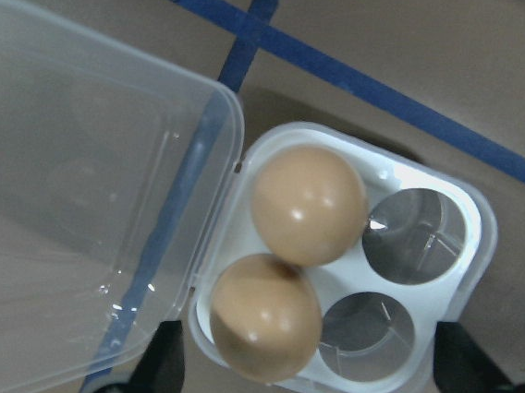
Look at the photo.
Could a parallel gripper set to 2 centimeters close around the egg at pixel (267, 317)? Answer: No
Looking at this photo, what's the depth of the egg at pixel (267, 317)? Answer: Approx. 146 millimeters
